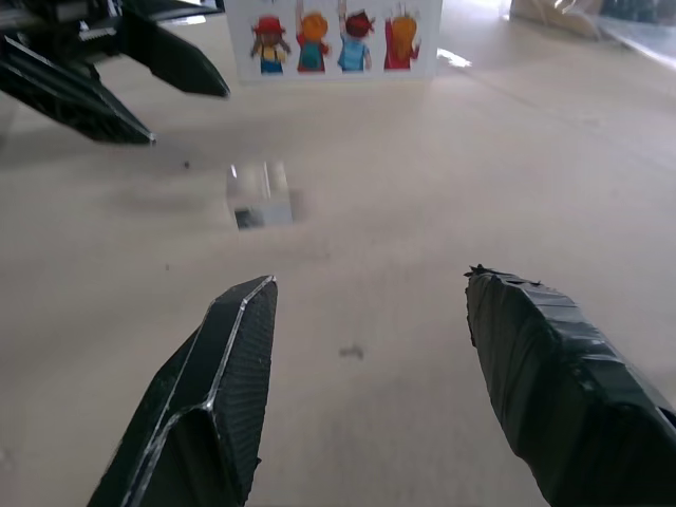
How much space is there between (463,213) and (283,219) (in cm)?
8.5

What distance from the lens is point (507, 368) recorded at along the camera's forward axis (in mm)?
79

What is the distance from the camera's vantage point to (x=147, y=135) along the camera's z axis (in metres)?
0.188

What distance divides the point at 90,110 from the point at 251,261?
9.4cm

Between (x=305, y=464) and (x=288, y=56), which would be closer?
(x=305, y=464)

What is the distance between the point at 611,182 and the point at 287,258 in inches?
6.58

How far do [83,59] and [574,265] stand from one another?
0.260m

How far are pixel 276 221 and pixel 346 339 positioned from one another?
7.8cm

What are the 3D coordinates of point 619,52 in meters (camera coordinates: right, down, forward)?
(0.247, -0.174, 0.354)

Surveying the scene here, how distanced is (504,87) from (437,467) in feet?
0.932

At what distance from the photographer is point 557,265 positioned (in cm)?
16.7

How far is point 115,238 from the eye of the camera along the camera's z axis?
7.71 inches

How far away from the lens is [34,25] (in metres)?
0.189

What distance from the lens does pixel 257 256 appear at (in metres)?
0.183

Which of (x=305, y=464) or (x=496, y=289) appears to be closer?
(x=496, y=289)

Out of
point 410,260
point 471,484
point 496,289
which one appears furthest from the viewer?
point 410,260

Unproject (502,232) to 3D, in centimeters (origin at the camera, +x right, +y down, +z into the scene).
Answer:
(7.5, -1.0, 18.4)

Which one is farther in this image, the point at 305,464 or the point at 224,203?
the point at 224,203

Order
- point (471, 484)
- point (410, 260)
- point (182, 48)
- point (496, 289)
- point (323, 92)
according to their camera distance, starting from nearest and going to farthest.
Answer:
point (496, 289) → point (471, 484) → point (410, 260) → point (182, 48) → point (323, 92)

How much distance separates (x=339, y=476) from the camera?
0.112 m

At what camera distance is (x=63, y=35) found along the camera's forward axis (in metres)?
0.204

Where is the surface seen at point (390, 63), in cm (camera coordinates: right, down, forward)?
(4.5, -14.7, 32.1)

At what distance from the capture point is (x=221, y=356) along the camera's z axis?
68 millimetres
